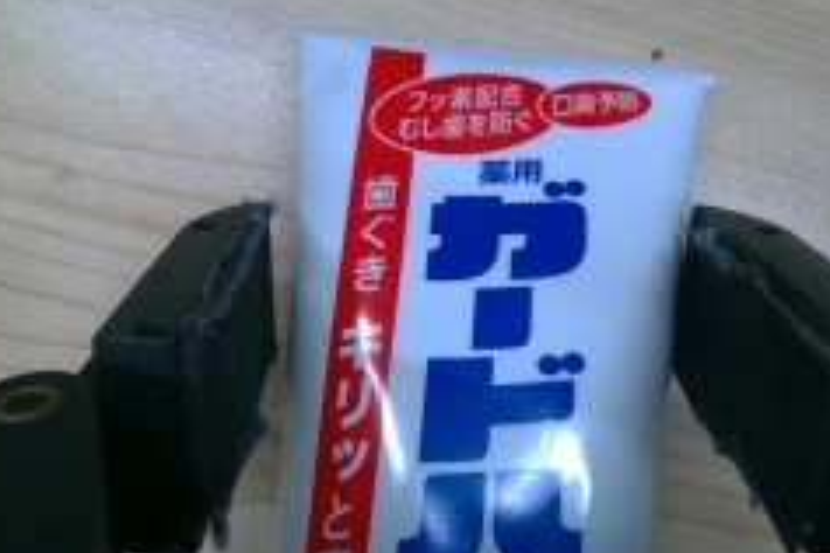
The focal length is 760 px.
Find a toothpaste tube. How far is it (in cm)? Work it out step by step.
Location: (499, 159)
Edge pixels: (293, 342), (667, 363)
Size in pixels = √((667 − 293)² + (363 − 342)²) = 375 px
Actual size ≈ 4.5 cm
Depth = focal length × actual size / size in pixels = 760 × 4.5 / 375 = 9.1 cm
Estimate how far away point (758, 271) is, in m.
0.08
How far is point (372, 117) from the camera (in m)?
0.10
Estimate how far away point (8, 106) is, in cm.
11.8
